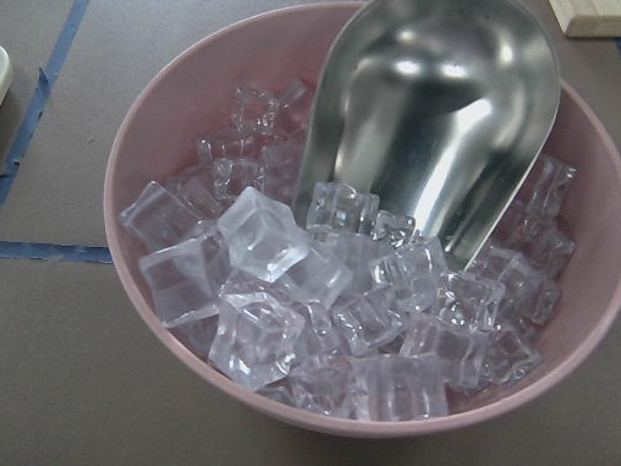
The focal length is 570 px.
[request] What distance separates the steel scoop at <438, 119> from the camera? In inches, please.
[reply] 9.5 in
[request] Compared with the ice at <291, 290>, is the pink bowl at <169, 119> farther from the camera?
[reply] Yes
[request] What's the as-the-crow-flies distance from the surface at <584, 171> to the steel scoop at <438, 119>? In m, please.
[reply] 0.067 m
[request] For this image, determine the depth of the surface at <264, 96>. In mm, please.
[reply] 284 mm
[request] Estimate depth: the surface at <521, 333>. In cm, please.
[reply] 23.6 cm
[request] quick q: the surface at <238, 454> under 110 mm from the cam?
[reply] No
